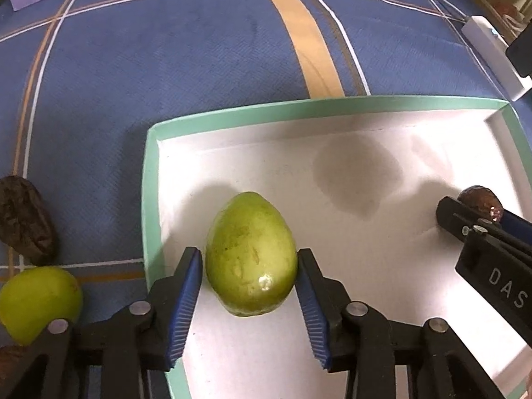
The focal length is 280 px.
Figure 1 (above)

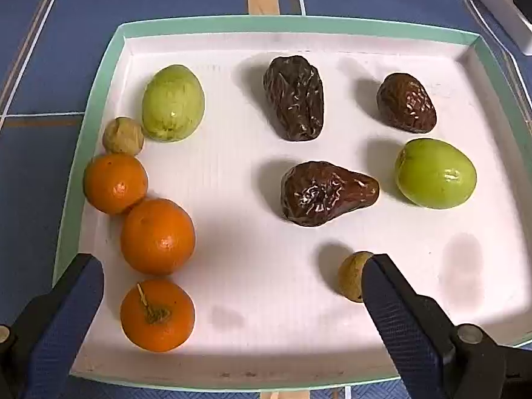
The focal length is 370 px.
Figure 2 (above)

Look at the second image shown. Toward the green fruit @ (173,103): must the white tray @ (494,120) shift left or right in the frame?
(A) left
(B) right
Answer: (A) left
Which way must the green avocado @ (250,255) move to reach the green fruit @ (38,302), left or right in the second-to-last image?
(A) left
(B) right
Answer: (A) left
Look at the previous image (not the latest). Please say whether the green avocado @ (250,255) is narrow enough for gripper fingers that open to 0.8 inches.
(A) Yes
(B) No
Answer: (B) No
